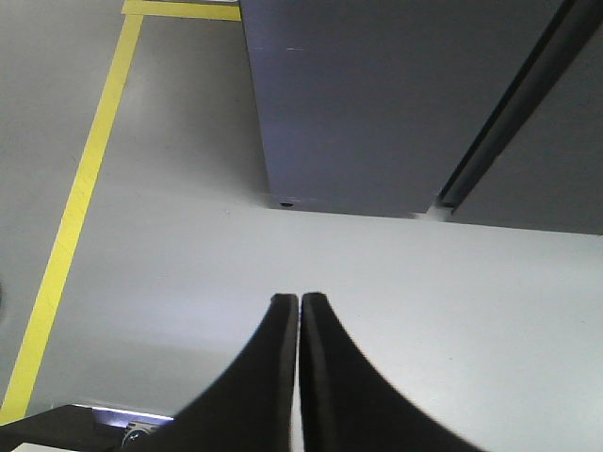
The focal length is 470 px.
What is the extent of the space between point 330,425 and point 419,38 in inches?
22.00

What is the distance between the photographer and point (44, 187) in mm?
1124

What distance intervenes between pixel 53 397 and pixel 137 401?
0.589 ft

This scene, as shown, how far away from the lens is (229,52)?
1229 mm

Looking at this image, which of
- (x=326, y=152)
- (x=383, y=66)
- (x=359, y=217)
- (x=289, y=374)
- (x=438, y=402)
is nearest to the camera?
(x=289, y=374)

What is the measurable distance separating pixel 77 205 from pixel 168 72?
417mm

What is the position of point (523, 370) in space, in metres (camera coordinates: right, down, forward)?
(0.431, 0.309, 0.946)

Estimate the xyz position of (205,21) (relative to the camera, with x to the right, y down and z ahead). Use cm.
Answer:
(-28.6, -54.3, 127.1)

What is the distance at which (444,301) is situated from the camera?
0.995 m

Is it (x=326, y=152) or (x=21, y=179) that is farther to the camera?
(x=21, y=179)

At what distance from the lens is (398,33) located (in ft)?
1.798

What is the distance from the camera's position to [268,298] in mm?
1010

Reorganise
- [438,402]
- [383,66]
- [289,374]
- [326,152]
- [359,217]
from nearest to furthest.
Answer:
[289,374]
[383,66]
[326,152]
[438,402]
[359,217]

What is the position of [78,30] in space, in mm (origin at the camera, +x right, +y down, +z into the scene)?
(-646, -525, 1286)

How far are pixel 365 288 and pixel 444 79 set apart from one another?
1.724 feet

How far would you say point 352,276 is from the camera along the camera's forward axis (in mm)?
1019

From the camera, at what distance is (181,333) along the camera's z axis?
3.256 ft

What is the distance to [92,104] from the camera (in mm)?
1198

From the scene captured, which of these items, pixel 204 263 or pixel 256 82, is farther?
pixel 204 263

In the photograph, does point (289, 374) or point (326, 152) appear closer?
point (289, 374)

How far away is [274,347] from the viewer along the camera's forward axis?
3.43 inches

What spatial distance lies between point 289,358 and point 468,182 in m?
0.890

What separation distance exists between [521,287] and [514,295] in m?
0.023
